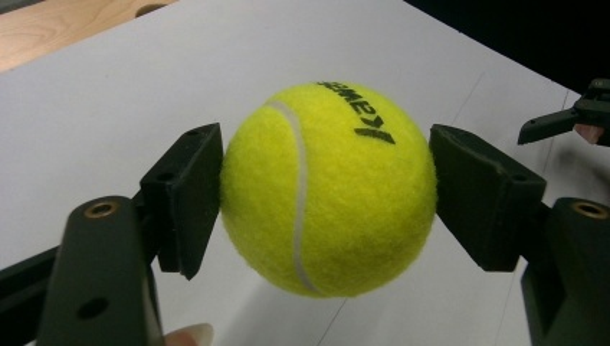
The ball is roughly 5.5 centimeters across.
